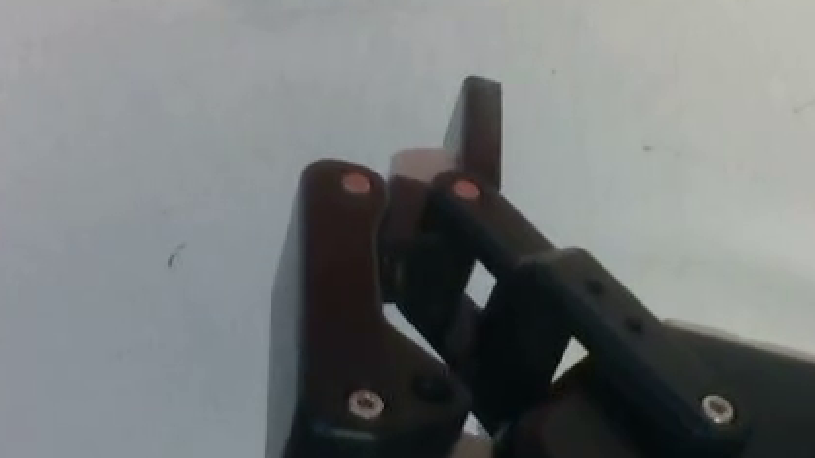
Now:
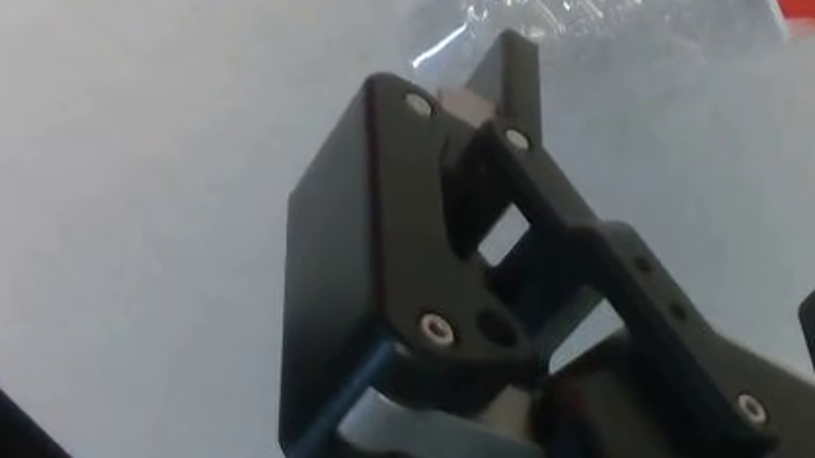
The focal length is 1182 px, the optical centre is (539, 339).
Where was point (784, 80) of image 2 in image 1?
[521, 5]
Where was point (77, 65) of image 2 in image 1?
out of view
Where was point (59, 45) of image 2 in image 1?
out of view
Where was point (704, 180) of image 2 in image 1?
[445, 90]
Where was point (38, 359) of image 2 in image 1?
out of view
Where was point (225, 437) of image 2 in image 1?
out of view
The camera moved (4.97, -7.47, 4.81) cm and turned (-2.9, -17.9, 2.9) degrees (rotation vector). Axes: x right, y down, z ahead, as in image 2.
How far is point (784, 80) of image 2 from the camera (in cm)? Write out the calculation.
Same point in image 1: (521, 5)
Lens distortion: small
Without the rotation = (521, 5) rotated by (2.9, 17.9, -2.9) degrees = (884, -86)
Disparity in y = -86 - 80 = -166 px
Pixels from centre = -86 - 339 = -425 px
Depth = (focal length * move down - pixels from centre * move ahead) / disparity = (1182 * (-7.47) - (-425) * 4.81) / (-166) = (-8829.54 - (-2044.25)) / (-166) = -6785.29 / (-166) = 40.9 cm
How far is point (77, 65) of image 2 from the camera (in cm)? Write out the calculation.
Same point in image 1: out of view, so can't triangulate
Depth ≈ 43.9 cm
